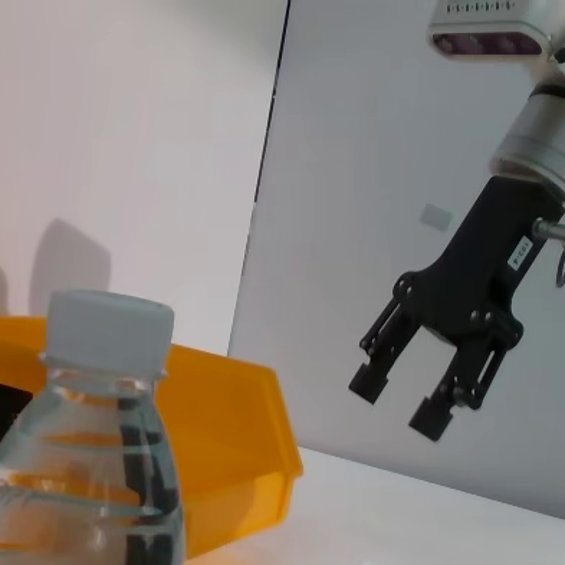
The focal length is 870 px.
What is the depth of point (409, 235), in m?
0.876
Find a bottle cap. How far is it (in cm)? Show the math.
Pixel: (101, 331)
Endpoints: (48, 324), (170, 341)
Size in the image = √((170 - 48)² + (341 - 324)²) = 123 px
Physical size ≈ 3.0 cm
Distance = focal length × physical size / size in the image = 870 × 3.0 / 123 = 21.2 cm
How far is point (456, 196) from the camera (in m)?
0.861
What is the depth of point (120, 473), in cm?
22.1
